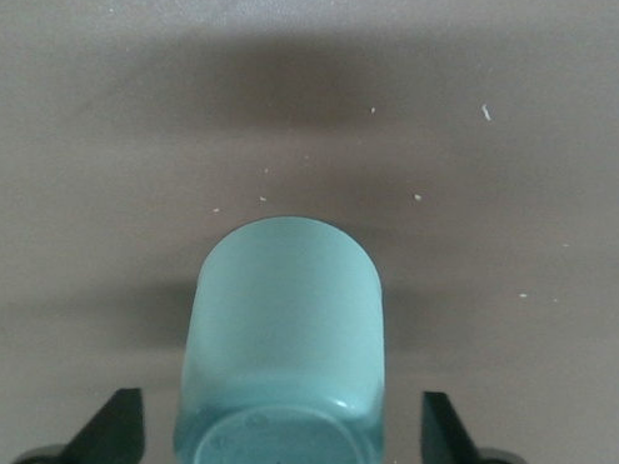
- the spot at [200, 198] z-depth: 18.2 cm
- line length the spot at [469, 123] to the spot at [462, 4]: 3.9 cm
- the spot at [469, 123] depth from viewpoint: 17.1 cm
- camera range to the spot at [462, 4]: 15.5 cm
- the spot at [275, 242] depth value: 17.6 cm
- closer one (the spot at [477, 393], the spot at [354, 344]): the spot at [354, 344]
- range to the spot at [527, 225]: 18.7 cm
